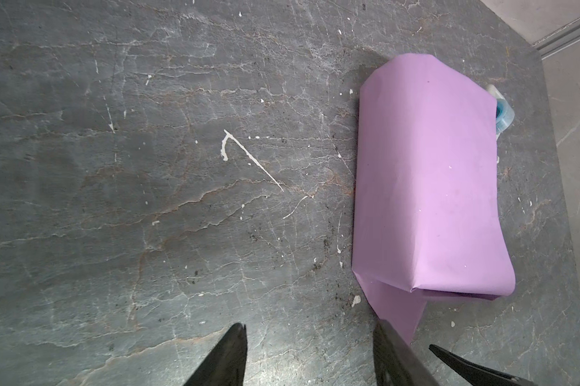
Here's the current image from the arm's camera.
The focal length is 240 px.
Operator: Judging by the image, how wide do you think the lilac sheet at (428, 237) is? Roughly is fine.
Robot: 14cm
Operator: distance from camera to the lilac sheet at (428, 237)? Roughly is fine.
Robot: 19cm
